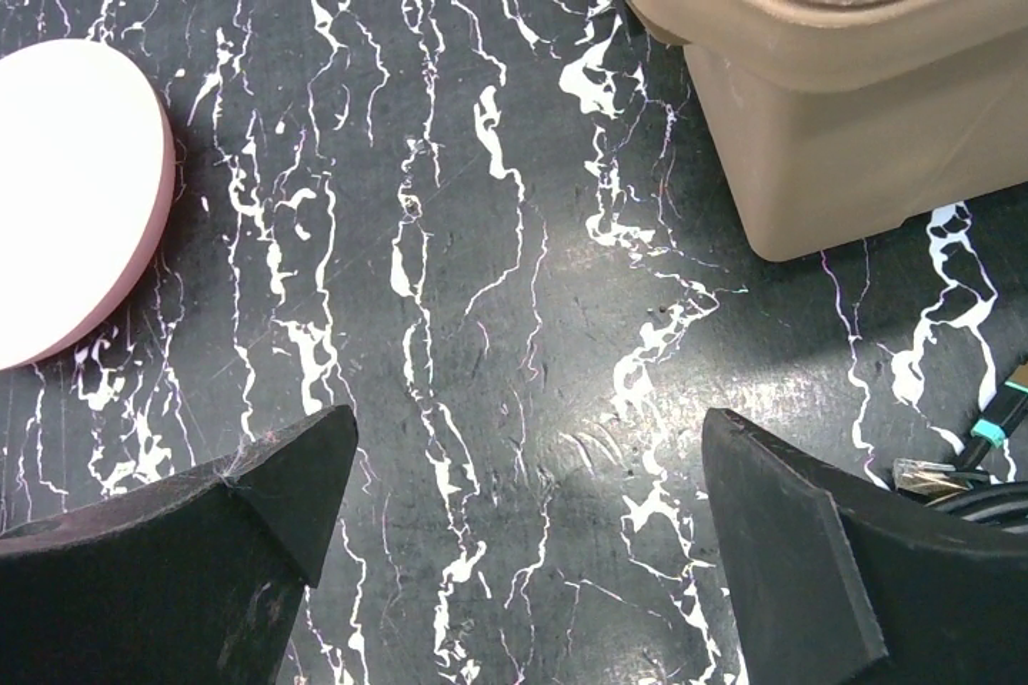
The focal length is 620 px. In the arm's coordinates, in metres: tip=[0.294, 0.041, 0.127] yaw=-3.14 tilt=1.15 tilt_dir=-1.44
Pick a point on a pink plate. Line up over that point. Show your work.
Pink plate: at (60, 132)
Spot straight below the gripper: (608, 460)
Error right in the picture ≈ -0.324 m
Error up in the picture ≈ 0.203 m
Picture right, in the arm's axes = (cos(yaw), sin(yaw)) = (cos(-3.14), sin(-3.14)) = (-1.000, -0.002)
Picture up, in the arm's axes = (-sin(yaw), cos(yaw)) = (0.002, -1.000)
Move = error right × picture right + error up × picture up = -0.324 × (-1.000, -0.002) + 0.203 × (0.002, -1.000) = (0.324, -0.202) m
Goal = tip + move = (0.294, 0.041) + (0.324, -0.202) = (0.618, -0.161) m
Distance to move = √(0.324² + (-0.202)²) = 0.382 m
Already lined up (within 0.02 m)? 0.382 ≥ 0.02, so no
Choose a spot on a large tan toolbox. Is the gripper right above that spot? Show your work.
Large tan toolbox: at (893, 106)
Spot straight below the gripper: (608, 460)
Error right in the picture ≈ 0.092 m
Error up in the picture ≈ 0.072 m
Picture right, in the arm's axes = (cos(yaw), sin(yaw)) = (cos(-3.14), sin(-3.14)) = (-1.000, -0.002)
Picture up, in the arm's axes = (-sin(yaw), cos(yaw)) = (0.002, -1.000)
Move = error right × picture right + error up × picture up = 0.092 × (-1.000, -0.002) + 0.072 × (0.002, -1.000) = (-0.092, -0.072) m
Goal = tip + move = (0.294, 0.041) + (-0.092, -0.072) = (0.202, -0.031) m
Distance to move = √((-0.092)² + (-0.072)²) = 0.117 m
Lined up (within 0.02 m)? 0.117 ≥ 0.02, so no
